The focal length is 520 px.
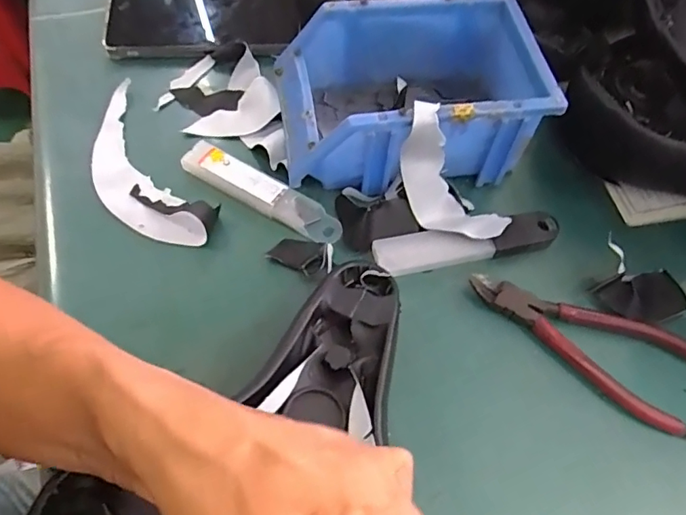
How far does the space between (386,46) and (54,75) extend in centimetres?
28.0

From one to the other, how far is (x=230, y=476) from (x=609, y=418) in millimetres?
249

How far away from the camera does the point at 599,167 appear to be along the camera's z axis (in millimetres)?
405

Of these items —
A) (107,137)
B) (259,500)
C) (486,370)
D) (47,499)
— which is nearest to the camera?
(259,500)

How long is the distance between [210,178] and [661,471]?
0.339 m

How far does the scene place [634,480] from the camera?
11.76 inches

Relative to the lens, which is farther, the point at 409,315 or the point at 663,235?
the point at 663,235

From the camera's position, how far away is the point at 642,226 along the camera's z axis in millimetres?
386

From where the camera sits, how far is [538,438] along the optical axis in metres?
0.315

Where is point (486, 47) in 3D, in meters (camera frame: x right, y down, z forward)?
(0.114, -0.167, 0.417)

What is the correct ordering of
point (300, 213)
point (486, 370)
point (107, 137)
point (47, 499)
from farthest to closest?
1. point (107, 137)
2. point (300, 213)
3. point (486, 370)
4. point (47, 499)

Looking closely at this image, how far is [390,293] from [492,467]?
0.402 feet

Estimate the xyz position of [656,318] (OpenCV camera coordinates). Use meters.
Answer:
(0.199, 0.039, 0.333)

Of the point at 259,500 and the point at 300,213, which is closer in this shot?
the point at 259,500

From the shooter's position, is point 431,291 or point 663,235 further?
point 663,235

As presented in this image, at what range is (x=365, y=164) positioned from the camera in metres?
0.355

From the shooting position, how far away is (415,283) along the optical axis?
0.345 m

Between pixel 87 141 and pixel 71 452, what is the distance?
27.9cm

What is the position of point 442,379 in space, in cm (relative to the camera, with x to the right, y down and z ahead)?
(6.3, 7.7, 32.9)

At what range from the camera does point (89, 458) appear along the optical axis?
0.634ft

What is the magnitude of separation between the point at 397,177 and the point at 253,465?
24.9cm

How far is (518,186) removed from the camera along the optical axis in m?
0.399

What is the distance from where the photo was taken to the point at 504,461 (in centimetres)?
31.5
